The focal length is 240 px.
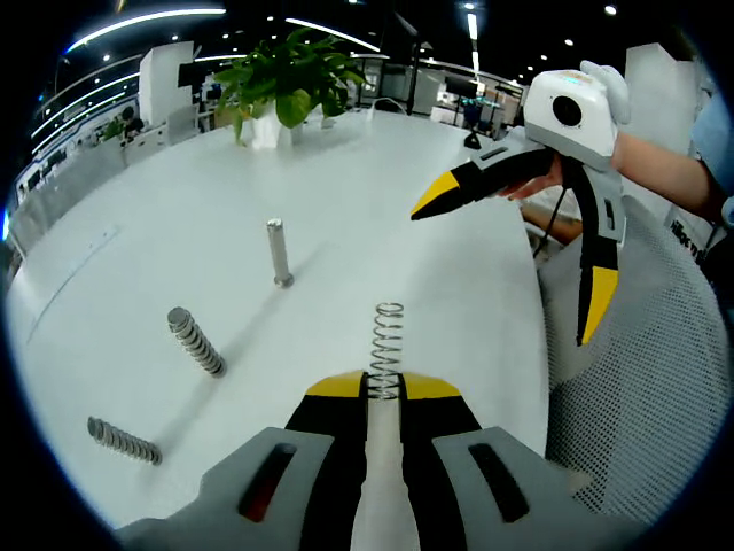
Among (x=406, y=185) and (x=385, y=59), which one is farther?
(x=385, y=59)

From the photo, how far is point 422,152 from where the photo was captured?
1.975 feet

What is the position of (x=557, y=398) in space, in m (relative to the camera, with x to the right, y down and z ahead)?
(0.153, 0.111, 0.140)

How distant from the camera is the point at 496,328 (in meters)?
0.186

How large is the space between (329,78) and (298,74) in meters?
0.082

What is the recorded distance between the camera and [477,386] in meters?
0.146

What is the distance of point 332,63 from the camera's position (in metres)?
0.379

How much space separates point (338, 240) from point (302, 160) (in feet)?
0.973

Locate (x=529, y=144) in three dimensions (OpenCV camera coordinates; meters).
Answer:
(0.127, -0.103, 0.154)

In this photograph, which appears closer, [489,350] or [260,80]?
[489,350]

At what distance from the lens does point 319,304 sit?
0.186 metres

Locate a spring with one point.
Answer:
(387,338)

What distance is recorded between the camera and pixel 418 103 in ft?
14.953

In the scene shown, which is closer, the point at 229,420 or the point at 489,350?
the point at 229,420

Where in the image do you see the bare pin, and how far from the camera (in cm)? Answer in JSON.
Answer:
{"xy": [276, 254], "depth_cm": 17.5}

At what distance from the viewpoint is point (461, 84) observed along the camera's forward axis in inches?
144.74

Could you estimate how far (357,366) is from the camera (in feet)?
0.496

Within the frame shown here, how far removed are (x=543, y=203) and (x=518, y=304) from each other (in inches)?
32.11

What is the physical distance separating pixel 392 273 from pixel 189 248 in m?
0.228
